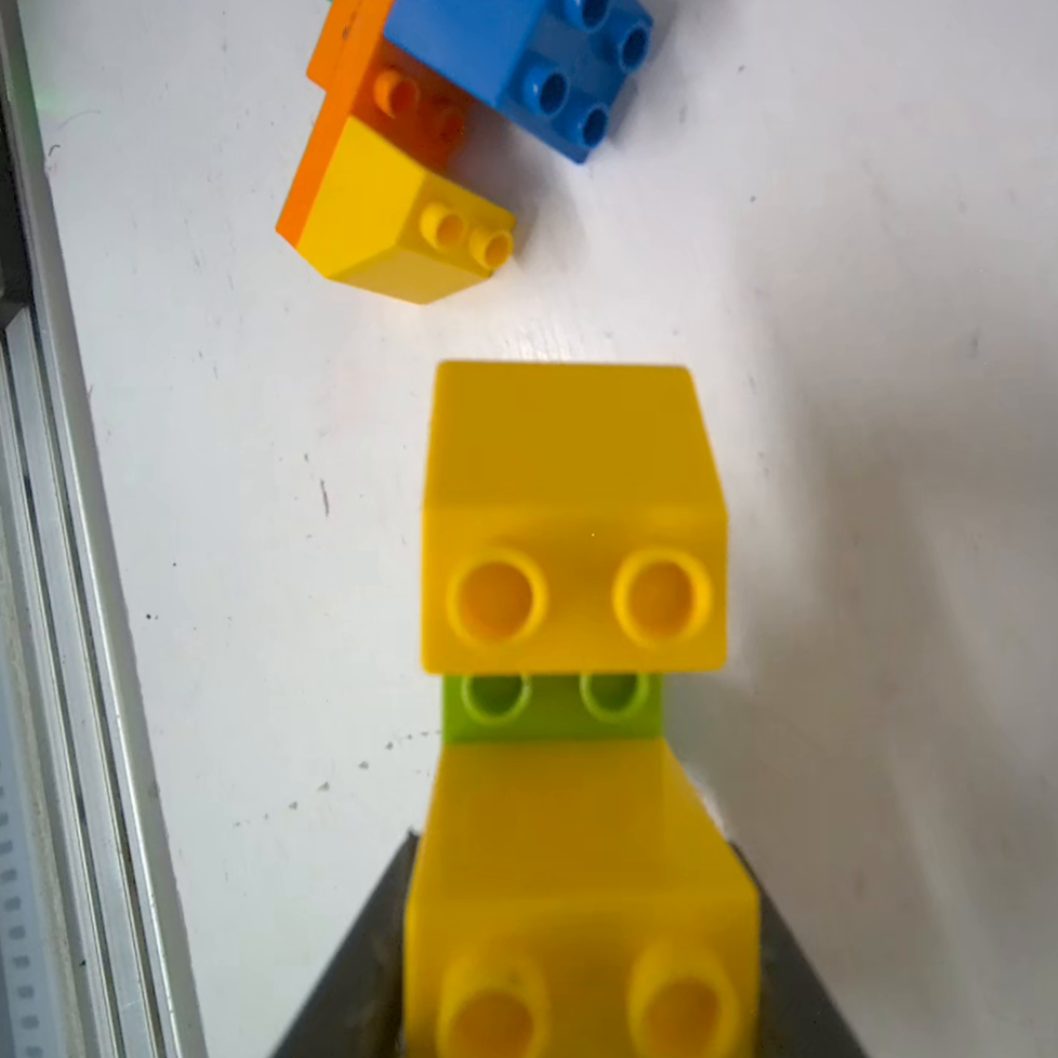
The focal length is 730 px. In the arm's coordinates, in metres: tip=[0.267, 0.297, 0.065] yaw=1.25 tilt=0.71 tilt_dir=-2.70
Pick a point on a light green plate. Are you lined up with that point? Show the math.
Light green plate: pixel (553, 708)
Where the gripper would land if it went straight down: (711, 747)
Gap right in the picture ≈ 0.001 m
Gap up in the picture ≈ 0.022 m
Picture right, in the arm's axes = (cos(yaw), sin(yaw)) = (cos(1.25), sin(1.25)) = (0.315, 0.949)
Picture up, in the arm's axes = (-sin(yaw), cos(yaw)) = (-0.949, 0.315)
Move = gap right × picture right + gap up × picture up = 0.001 × (0.315, 0.949) + 0.022 × (-0.949, 0.315) = (-0.021, 0.008) m
New position = tip + move = (0.267, 0.297) + (-0.021, 0.008) = (0.246, 0.305) m
Length of the move = √((-0.021)² + 0.008²) = 0.022 m
Lined up (within 0.02 m)? 0.022 ≥ 0.02, so no
